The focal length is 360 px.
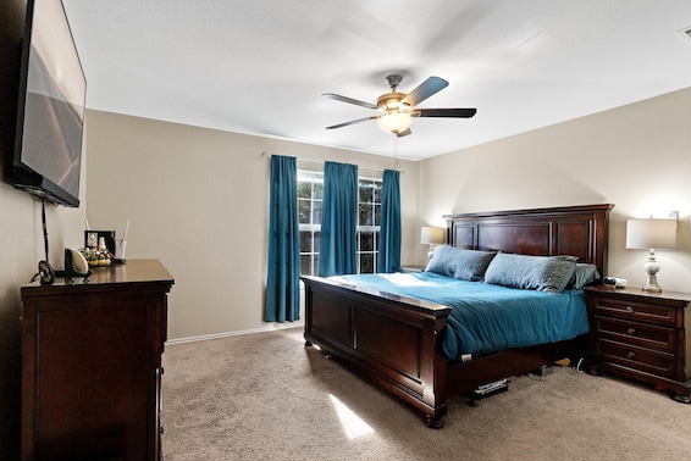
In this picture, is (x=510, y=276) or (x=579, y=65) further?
(x=510, y=276)

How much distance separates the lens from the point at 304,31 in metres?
2.35

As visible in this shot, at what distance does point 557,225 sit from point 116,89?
14.7ft

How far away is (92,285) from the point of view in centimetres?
132

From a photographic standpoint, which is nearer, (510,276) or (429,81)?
(429,81)

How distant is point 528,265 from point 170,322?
152 inches

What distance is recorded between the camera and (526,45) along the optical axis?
2.42 metres

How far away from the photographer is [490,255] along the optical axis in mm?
4141

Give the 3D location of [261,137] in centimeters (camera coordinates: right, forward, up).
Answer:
(-105, 471, 118)

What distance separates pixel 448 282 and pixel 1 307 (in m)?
3.43

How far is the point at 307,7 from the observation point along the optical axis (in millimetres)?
2128

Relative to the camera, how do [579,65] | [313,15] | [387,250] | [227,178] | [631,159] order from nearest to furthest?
[313,15] → [579,65] → [631,159] → [227,178] → [387,250]

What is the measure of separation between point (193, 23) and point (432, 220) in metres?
4.29

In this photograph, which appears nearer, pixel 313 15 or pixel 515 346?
pixel 313 15

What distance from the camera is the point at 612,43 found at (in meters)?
2.35

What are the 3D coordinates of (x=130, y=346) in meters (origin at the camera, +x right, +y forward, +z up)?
(-0.80, 1.39, -0.44)

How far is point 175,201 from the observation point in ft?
13.8

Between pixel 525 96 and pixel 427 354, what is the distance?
2491 mm

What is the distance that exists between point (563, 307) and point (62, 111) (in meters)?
3.54

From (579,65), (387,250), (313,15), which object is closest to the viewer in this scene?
(313,15)

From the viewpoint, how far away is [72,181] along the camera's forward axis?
196 centimetres

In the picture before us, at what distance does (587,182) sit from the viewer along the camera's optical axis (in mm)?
3702

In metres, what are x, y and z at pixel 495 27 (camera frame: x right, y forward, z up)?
(0.92, 2.23, 1.24)
